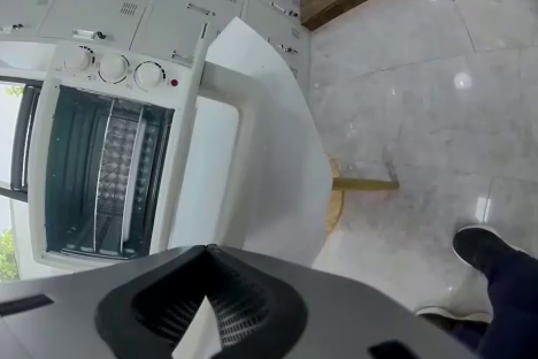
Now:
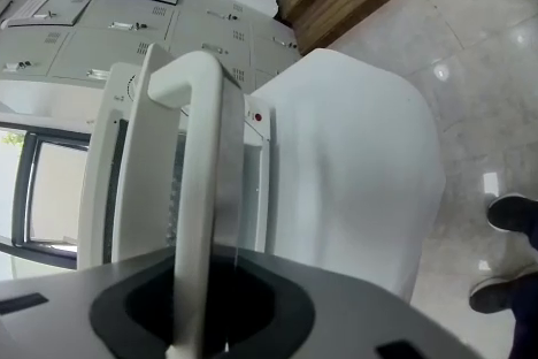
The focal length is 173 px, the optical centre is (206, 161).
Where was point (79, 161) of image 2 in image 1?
hidden
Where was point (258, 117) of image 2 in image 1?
[173, 83]
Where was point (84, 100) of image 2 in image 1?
hidden
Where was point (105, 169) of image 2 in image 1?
[47, 120]
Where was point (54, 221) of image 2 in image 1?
hidden
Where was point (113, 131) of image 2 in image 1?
[54, 94]
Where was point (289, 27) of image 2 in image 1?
out of view
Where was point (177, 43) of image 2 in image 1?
[160, 2]
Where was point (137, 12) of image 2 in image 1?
out of view
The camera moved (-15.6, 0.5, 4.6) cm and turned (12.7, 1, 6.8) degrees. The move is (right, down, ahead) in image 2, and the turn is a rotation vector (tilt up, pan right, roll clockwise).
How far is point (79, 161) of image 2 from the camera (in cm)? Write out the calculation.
In image 1: hidden, so can't triangulate
Estimated depth ≈ 124.7 cm
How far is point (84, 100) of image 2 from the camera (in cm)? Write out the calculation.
In image 1: hidden, so can't triangulate
Estimated depth ≈ 65.1 cm
